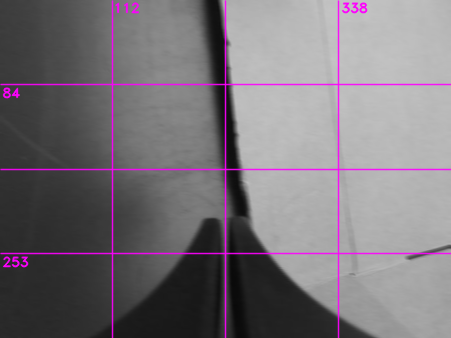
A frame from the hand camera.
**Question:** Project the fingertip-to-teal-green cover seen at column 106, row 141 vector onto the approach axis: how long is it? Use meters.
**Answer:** 0.115

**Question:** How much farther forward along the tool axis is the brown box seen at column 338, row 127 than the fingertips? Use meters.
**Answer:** 0.178

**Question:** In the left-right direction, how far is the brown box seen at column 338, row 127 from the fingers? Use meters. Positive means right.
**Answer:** 0.097

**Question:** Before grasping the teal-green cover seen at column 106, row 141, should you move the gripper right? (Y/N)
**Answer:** N

